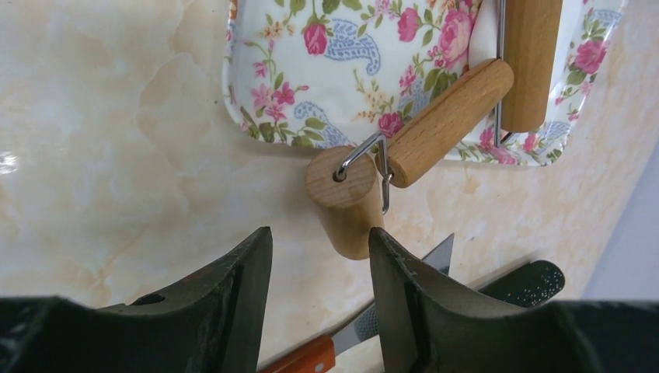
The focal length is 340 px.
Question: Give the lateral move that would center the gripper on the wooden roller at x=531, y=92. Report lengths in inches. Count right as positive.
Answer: 5.0

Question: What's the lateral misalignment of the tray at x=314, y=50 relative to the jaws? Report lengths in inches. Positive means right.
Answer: -0.1

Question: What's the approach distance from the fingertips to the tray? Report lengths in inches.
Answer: 2.6

